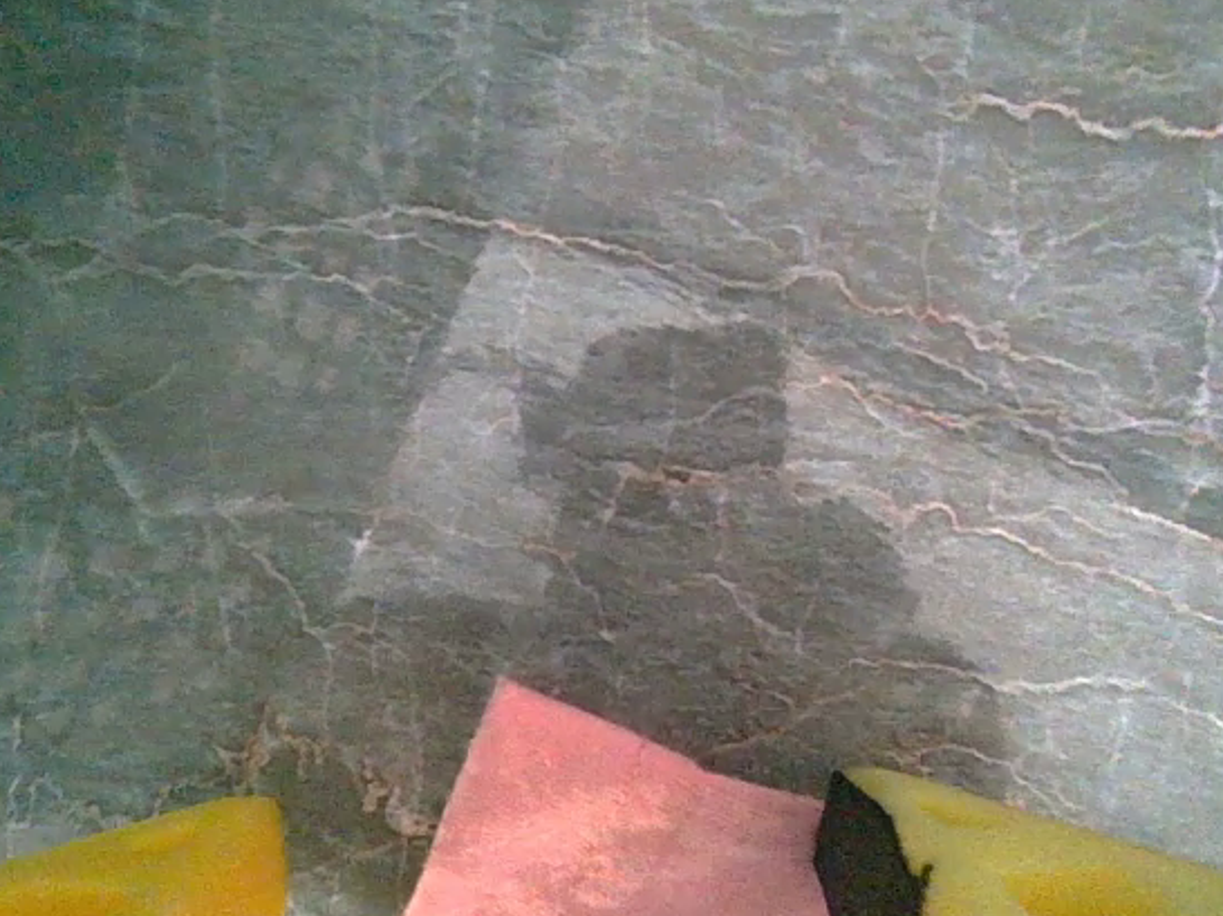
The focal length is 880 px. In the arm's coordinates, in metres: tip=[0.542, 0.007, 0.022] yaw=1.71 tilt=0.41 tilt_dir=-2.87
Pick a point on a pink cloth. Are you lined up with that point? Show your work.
Pink cloth: at (610, 885)
Going straight down, the gripper lands at: (555, 802)
Offset right in the image ≈ 0.006 m
Offset up in the image ≈ -0.009 m
Image right, in the arm's axes = (cos(yaw), sin(yaw)) = (cos(1.71), sin(1.71)) = (-0.139, 0.990)
Image up, in the arm's axes = (-sin(yaw), cos(yaw)) = (-0.990, -0.139)
Move = offset right × image right + offset up × image up = 0.006 × (-0.139, 0.990) + (-0.009) × (-0.990, -0.139) = (0.008, 0.007) m
New position = tip + move = (0.542, 0.007) + (0.008, 0.007) = (0.550, 0.014) m
Length of the move = √(0.008² + 0.007²) = 0.011 m
Lined up (within 0.02 m)? 0.011 < 0.02, so yes
